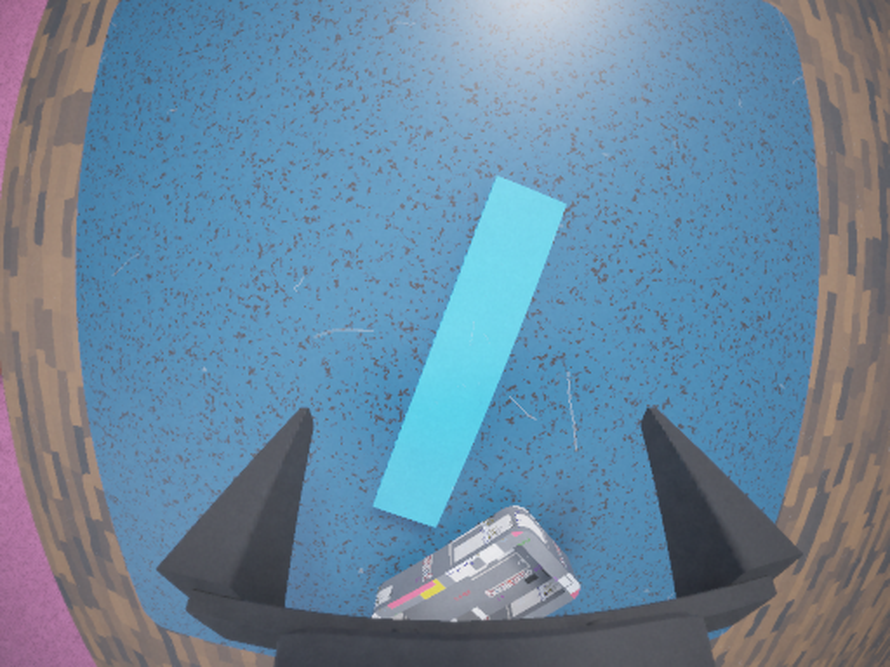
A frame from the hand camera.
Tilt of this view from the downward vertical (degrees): 8°
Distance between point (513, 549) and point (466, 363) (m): 0.085 m
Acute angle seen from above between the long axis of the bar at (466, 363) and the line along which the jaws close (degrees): 70°
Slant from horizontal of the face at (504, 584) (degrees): 0°
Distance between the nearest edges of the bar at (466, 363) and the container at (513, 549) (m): 0.015 m
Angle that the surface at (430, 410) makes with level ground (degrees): 0°
